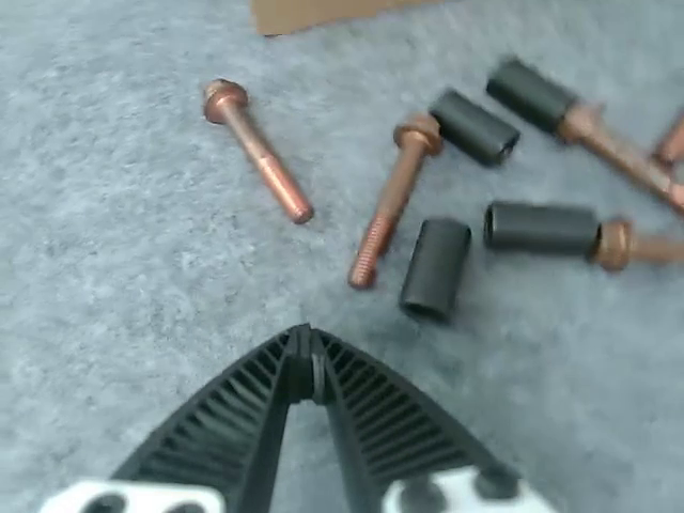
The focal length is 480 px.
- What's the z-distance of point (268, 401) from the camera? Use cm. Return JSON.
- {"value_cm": 10.0}
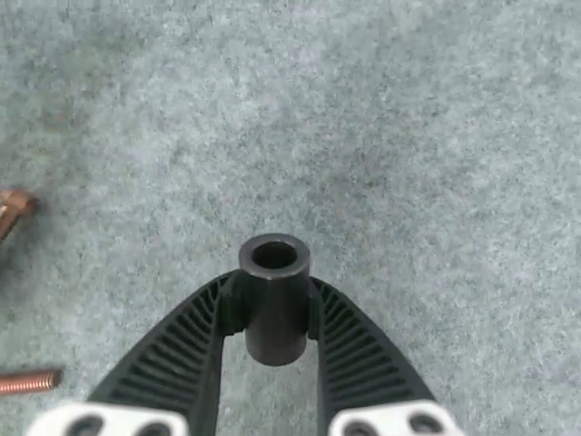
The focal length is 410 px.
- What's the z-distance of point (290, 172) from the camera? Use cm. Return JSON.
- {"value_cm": 23.0}
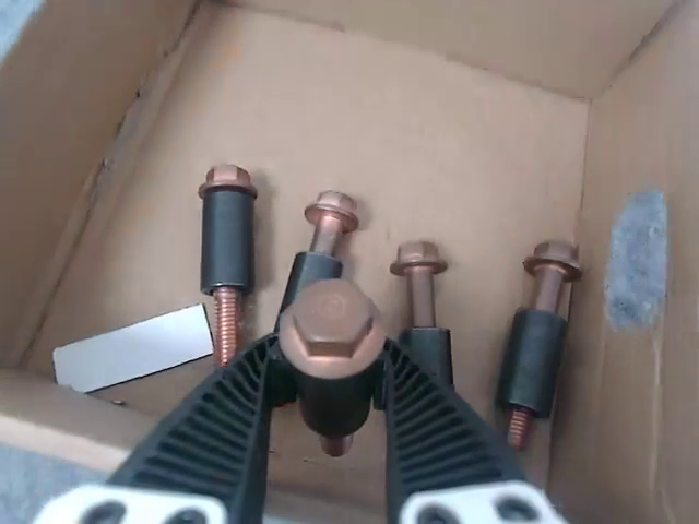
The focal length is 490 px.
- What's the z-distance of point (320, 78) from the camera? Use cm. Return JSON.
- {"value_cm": 21.1}
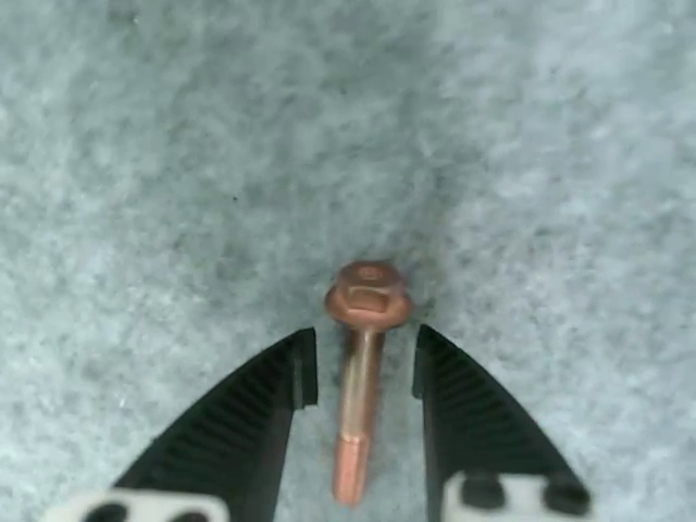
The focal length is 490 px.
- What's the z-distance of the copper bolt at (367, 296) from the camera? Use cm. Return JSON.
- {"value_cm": 10.5}
